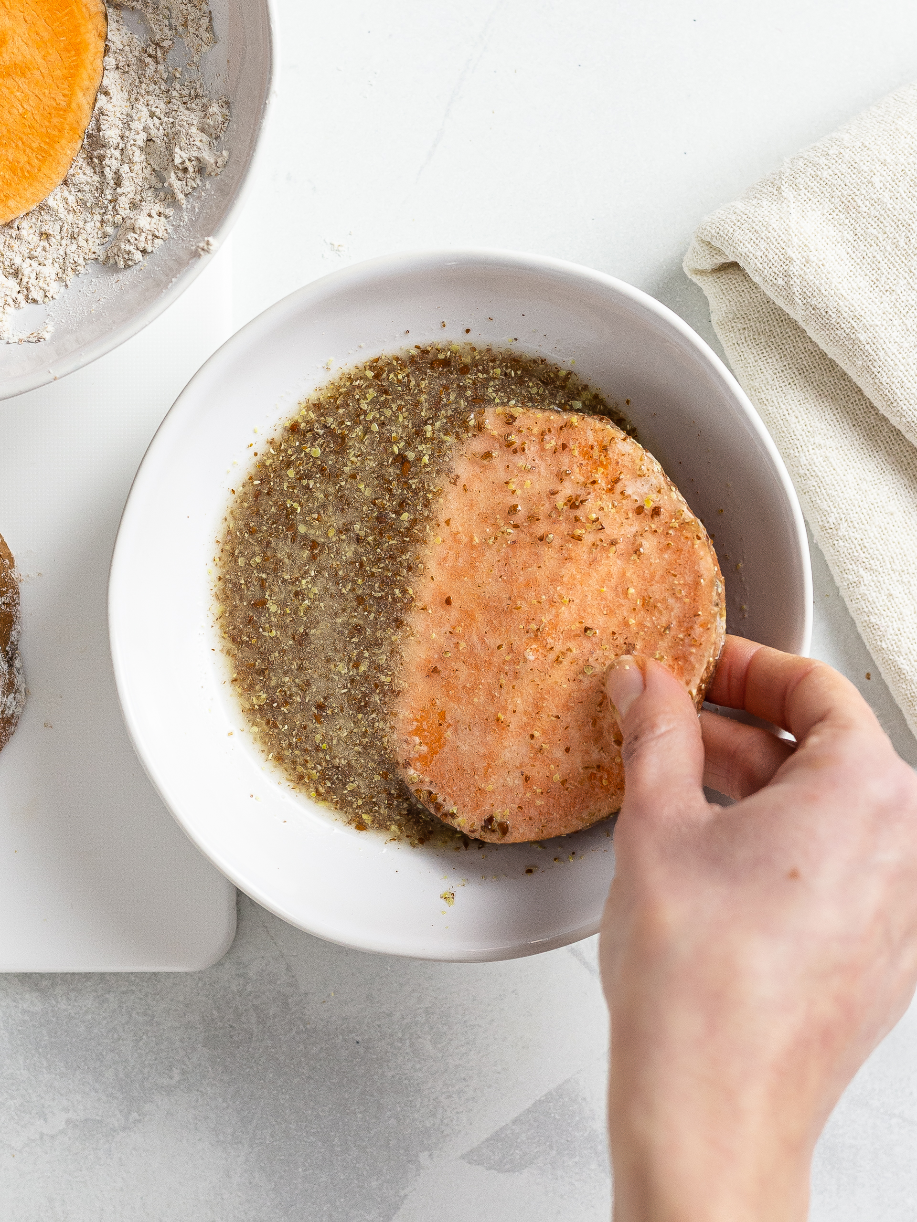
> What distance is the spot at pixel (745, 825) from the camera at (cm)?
24.0 cm
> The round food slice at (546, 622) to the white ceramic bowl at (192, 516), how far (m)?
0.089 m
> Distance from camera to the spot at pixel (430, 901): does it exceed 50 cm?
nope
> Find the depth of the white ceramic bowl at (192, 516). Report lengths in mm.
310 mm
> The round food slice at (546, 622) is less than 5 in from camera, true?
nope
